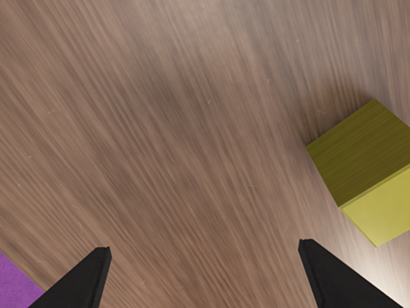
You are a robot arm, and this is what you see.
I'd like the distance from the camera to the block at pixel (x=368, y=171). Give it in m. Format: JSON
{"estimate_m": 0.168}

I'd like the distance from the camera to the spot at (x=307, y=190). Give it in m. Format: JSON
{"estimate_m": 0.237}

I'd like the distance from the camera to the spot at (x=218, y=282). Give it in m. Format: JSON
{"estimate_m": 0.286}

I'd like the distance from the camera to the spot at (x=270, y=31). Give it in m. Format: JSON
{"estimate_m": 0.181}

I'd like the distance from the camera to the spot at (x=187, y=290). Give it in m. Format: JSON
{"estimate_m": 0.291}

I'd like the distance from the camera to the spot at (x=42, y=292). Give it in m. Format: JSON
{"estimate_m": 1.331}

